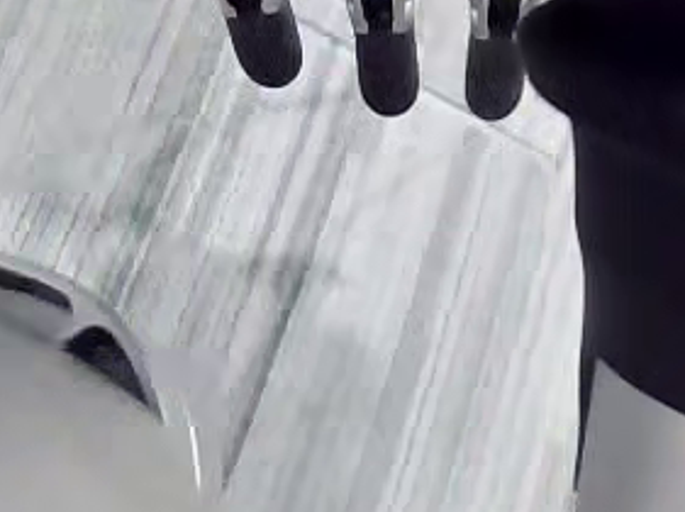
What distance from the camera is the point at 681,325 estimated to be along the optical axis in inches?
2.44

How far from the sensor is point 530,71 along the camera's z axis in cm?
7.0

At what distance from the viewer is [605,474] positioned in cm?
8.1

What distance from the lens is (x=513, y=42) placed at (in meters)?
0.156

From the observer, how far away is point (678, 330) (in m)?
0.062

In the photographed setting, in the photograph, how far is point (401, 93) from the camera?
22.4cm

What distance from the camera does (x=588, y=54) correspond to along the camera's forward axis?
0.192ft
